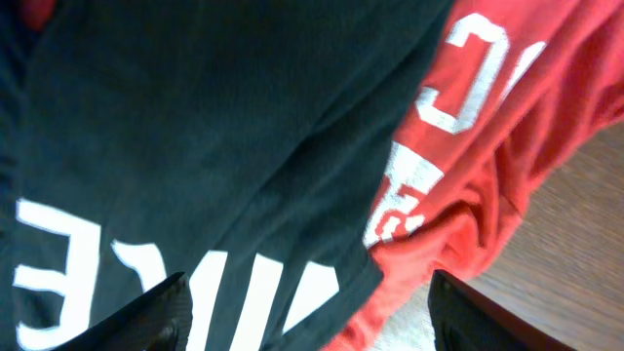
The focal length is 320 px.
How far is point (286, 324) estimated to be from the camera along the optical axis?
0.532 ft

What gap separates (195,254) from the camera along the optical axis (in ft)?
0.483

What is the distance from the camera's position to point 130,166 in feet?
0.451

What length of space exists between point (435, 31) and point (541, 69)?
0.058 meters

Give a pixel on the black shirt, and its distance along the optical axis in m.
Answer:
(195,146), 0.136 m

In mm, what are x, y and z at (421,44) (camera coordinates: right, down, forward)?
(47, -57, 137)

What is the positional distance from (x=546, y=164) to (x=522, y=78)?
0.047 meters

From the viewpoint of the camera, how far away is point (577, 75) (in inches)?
6.22

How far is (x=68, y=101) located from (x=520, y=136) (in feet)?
0.688

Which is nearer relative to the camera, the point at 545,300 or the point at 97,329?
the point at 97,329

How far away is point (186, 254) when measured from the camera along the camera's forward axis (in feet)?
0.482

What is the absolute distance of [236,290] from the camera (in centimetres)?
15.5

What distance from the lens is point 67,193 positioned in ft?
0.461

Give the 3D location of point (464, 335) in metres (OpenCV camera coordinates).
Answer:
(0.037, 0.039, 0.076)

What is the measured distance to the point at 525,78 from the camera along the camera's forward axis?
147mm

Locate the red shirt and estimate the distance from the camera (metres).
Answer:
[487, 127], 0.148 metres

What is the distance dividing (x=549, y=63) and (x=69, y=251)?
0.806 feet

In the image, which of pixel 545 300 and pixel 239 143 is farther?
pixel 545 300

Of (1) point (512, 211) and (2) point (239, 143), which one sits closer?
(2) point (239, 143)
